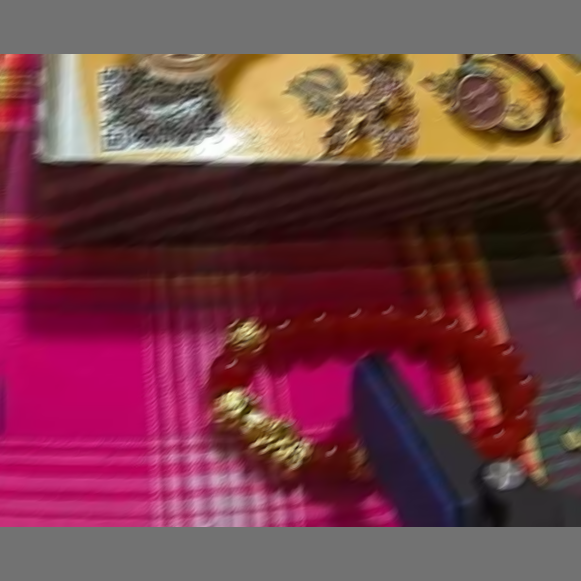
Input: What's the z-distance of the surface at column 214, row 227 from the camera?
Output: 0.140 m
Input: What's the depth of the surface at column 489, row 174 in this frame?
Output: 0.142 m
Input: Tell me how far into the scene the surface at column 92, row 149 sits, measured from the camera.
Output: 0.150 m
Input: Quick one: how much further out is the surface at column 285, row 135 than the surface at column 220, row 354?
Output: 0.038 m
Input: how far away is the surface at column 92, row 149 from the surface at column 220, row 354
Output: 0.072 m
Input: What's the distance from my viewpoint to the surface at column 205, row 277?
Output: 0.142 m
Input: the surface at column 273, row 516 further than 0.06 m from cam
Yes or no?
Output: yes
